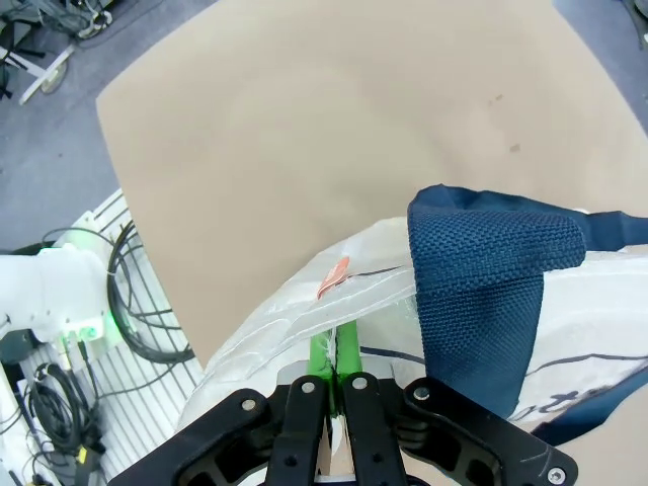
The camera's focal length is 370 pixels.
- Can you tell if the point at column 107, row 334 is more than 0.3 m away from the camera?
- yes
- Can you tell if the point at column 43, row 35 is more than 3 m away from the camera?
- no
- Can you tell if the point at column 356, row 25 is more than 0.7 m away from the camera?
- no
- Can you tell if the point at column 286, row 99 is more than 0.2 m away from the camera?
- yes
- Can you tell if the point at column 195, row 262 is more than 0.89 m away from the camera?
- no
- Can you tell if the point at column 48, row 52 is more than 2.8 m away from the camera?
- no
